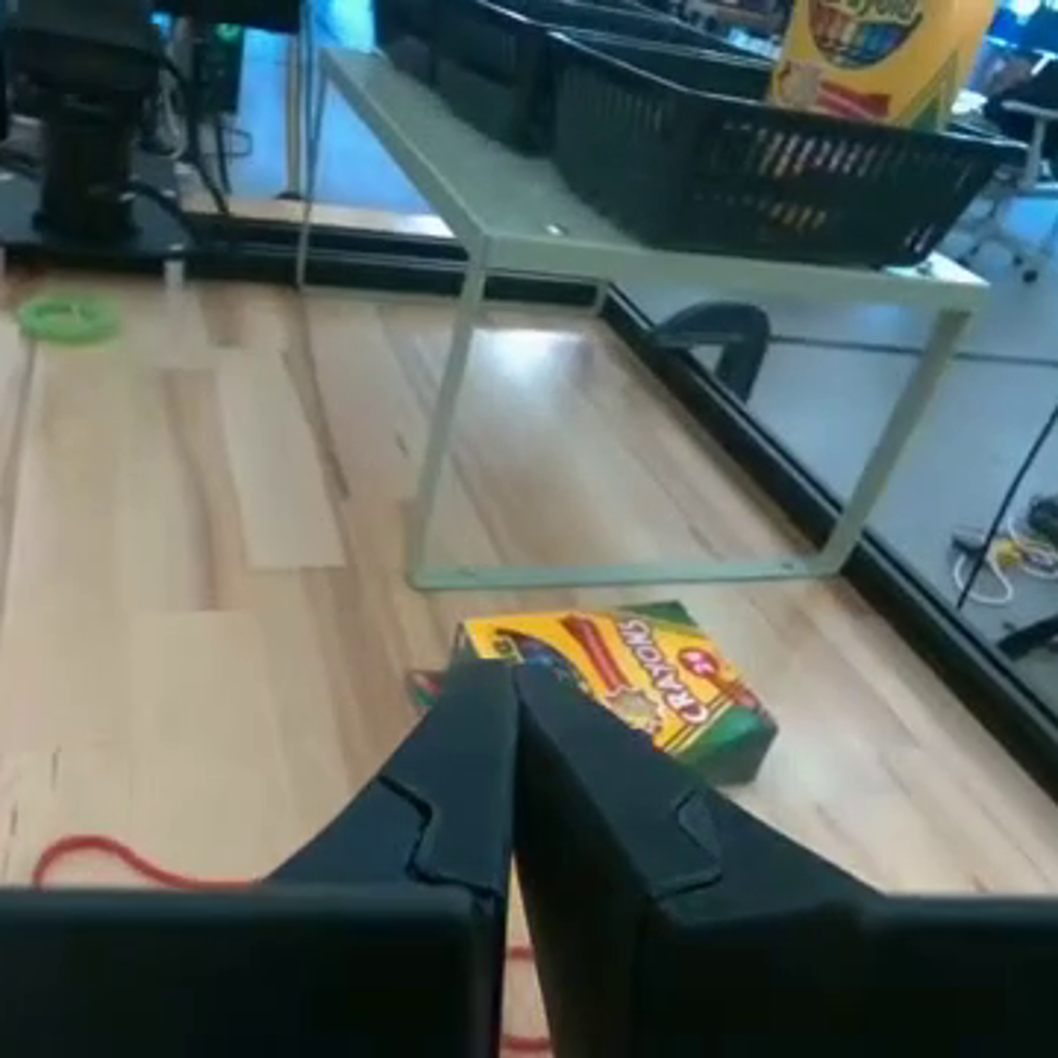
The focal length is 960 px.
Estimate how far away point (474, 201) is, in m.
0.353
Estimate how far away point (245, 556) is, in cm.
40.1
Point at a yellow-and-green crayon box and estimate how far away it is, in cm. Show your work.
Location: (874, 54)
Endpoints: (780, 64), (971, 64)
Size in the image = 971 - 780 = 191 px
True size ~ 7.5 cm
Distance from the camera = focal length * true size / size in the image = 960 * 7.5 / 191 = 37.7 cm
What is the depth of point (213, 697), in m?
0.333
